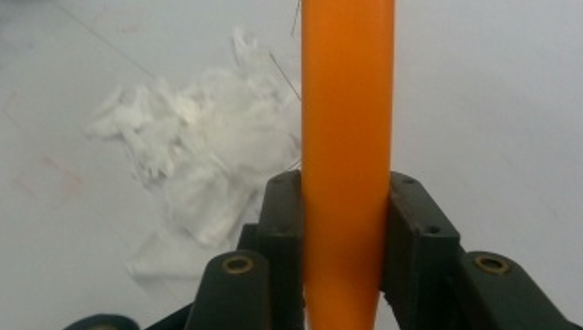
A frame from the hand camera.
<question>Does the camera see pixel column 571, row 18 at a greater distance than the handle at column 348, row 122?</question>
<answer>yes</answer>
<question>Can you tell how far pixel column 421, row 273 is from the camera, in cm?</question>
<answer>7.4</answer>
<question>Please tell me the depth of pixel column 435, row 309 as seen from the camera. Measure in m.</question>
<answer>0.075</answer>
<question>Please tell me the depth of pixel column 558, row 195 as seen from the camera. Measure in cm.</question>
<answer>20.0</answer>
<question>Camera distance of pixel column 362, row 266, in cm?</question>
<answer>9.2</answer>
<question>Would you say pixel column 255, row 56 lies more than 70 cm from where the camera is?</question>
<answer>no</answer>
